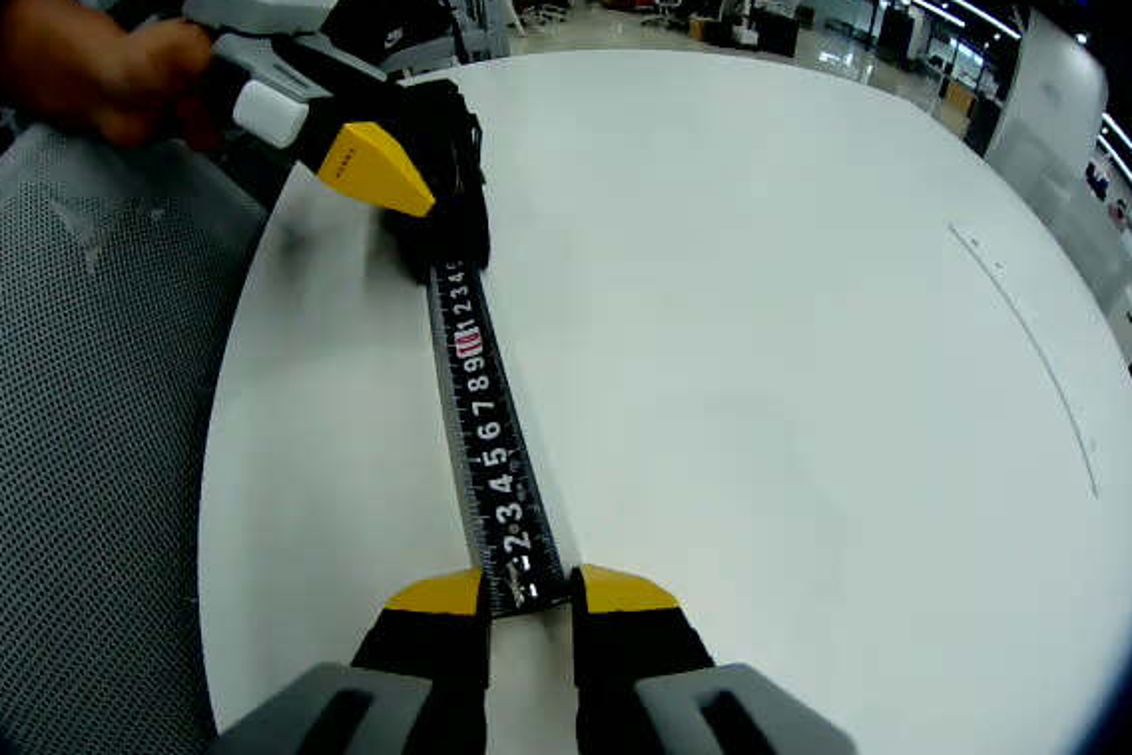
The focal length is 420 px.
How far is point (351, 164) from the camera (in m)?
0.142
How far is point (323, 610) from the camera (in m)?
0.120
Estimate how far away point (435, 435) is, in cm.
15.8
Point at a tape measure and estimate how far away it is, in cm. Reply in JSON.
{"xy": [503, 514], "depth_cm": 12.4}
